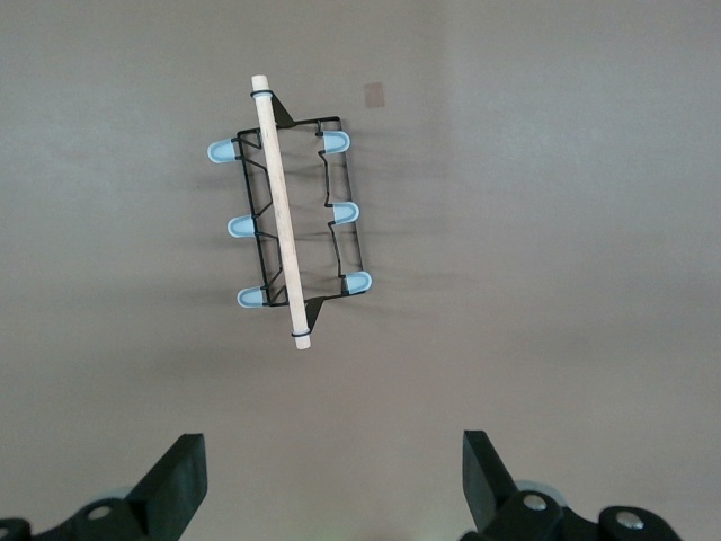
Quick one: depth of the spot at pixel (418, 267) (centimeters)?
about 58.1 centimeters
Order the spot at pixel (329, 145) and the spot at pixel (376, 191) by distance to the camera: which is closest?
the spot at pixel (329, 145)
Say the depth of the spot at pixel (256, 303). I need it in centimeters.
about 54.3 centimeters
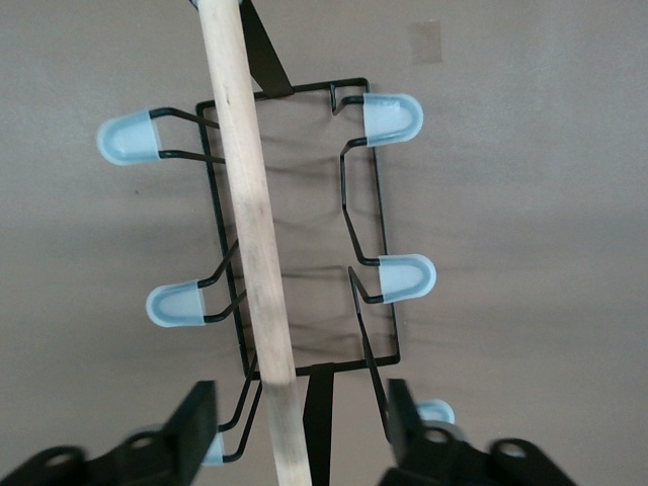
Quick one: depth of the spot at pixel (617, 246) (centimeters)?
about 31.2 centimeters
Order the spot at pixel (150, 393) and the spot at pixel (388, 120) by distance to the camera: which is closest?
the spot at pixel (388, 120)
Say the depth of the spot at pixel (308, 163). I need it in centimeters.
about 30.7 centimeters
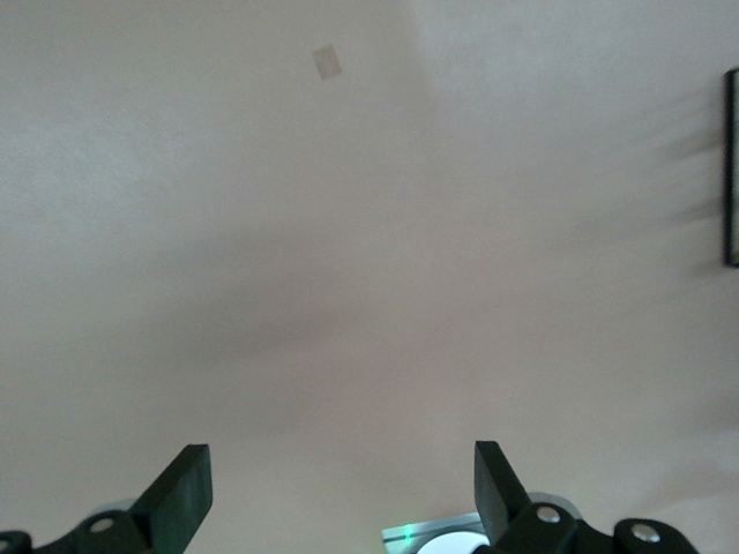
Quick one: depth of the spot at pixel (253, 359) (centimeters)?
about 57.9 centimeters
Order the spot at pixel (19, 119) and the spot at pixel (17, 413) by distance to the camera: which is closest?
the spot at pixel (19, 119)
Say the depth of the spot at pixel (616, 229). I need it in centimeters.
about 52.6 centimeters
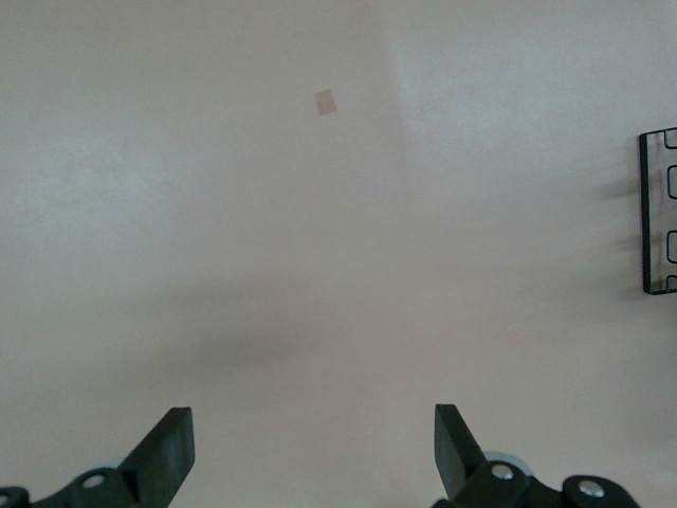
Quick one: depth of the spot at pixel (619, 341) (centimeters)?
about 59.5 centimeters
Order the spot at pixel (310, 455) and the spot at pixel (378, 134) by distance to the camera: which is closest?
the spot at pixel (378, 134)
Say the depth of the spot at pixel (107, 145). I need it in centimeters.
about 55.9 centimeters
